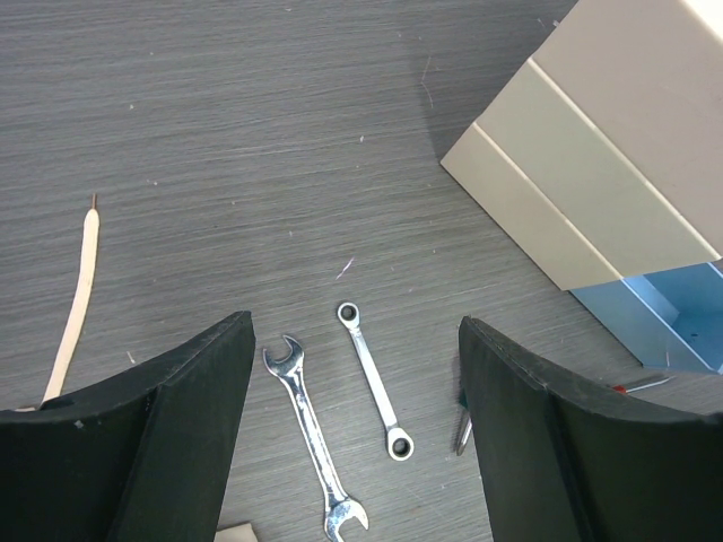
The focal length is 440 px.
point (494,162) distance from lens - 13.9 inches
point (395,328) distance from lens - 15.2 inches
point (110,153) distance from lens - 14.5 inches
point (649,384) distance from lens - 16.6 inches
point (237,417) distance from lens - 5.2 inches
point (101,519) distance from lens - 2.6 inches
